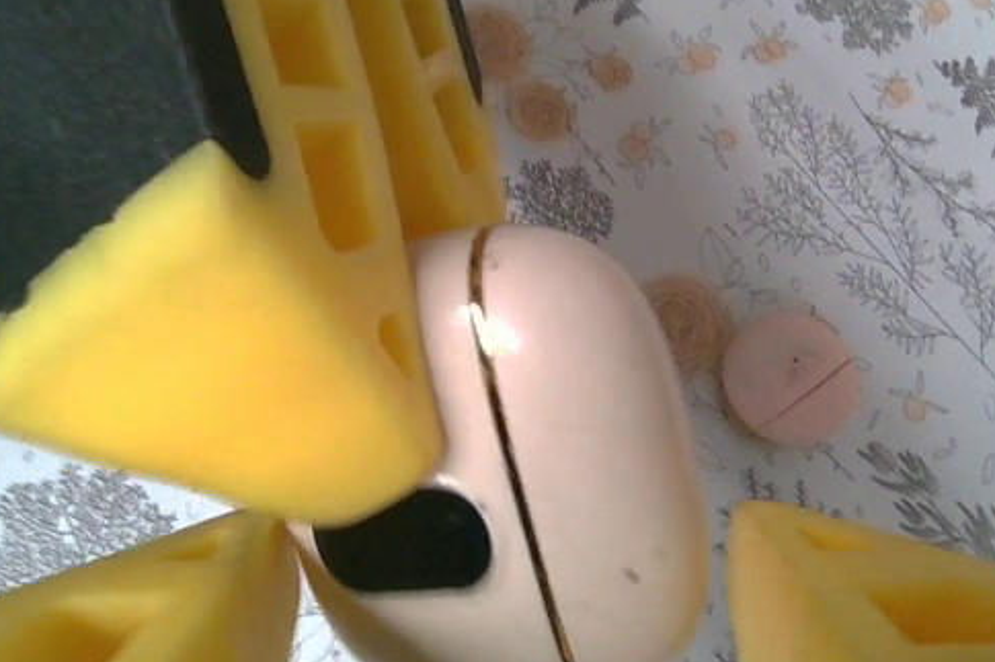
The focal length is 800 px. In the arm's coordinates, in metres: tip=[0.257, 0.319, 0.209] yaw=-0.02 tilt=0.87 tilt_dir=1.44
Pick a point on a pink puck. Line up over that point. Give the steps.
Pink puck: at (788, 367)
Going straight down, the gripper lands at: (514, 544)
Gap right in the image ≈ 0.126 m
Gap up in the image ≈ 0.071 m
Image right, in the arm's axes = (cos(yaw), sin(yaw)) = (cos(-0.02), sin(-0.02)) = (1.000, -0.020)
Image up, in the arm's axes = (-sin(yaw), cos(yaw)) = (0.020, 1.000)
Move = gap right * image right + gap up * image up = 0.126 * (1.000, -0.020) + 0.071 * (0.020, 1.000) = (0.127, 0.068) m
Target = tip + move = (0.257, 0.319) + (0.127, 0.068) = (0.384, 0.387) m
Length of the move = sqrt(0.127^2 + 0.068^2) = 0.144 m
Lined up before the move (within 0.02 m)? 0.144 >= 0.02, so no
